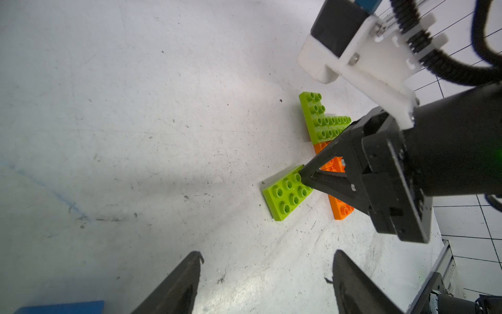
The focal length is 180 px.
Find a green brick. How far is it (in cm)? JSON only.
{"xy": [286, 193], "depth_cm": 17.7}
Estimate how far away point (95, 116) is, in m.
0.11
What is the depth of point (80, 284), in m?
0.09
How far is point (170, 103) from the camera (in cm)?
13.9
